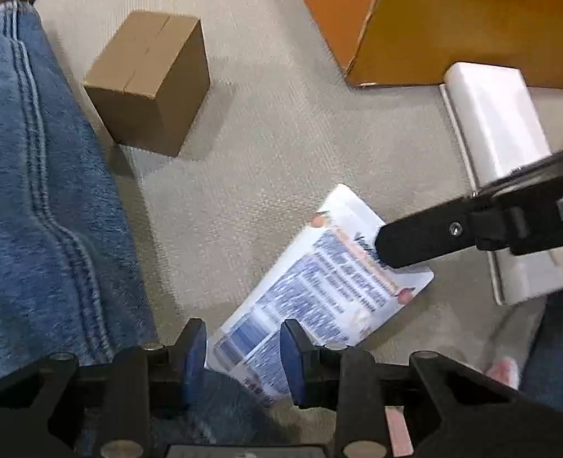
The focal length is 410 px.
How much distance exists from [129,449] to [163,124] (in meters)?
0.18

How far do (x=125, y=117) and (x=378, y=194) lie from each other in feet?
0.49

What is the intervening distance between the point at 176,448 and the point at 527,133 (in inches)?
10.89

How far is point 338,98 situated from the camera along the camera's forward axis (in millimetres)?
267

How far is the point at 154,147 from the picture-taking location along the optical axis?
233 mm

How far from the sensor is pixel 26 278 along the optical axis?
0.13 meters

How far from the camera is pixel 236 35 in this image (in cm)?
28.5

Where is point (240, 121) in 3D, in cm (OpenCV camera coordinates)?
(-2.5, -6.7, 25.4)

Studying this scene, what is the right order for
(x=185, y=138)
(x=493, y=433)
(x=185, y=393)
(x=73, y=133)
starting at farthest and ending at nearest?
(x=185, y=138), (x=73, y=133), (x=185, y=393), (x=493, y=433)

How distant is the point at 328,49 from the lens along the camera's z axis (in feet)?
0.94

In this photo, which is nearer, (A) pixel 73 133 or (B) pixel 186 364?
(B) pixel 186 364

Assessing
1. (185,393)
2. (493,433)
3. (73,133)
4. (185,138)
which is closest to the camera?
(493,433)

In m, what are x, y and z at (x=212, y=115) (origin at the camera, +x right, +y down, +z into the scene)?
(-0.042, -0.071, 0.254)

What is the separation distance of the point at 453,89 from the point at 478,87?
0.02m

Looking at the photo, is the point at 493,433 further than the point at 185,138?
No

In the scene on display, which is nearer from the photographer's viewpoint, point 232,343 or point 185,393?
point 185,393

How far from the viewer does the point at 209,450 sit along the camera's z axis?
0.06 metres

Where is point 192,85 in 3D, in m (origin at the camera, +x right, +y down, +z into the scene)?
(-0.050, -0.083, 0.229)

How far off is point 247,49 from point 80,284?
0.21 meters

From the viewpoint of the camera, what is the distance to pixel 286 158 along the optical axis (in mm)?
247

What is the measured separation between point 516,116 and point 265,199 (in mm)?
180

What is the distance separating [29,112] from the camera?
0.590 ft

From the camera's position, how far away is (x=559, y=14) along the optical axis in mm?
212
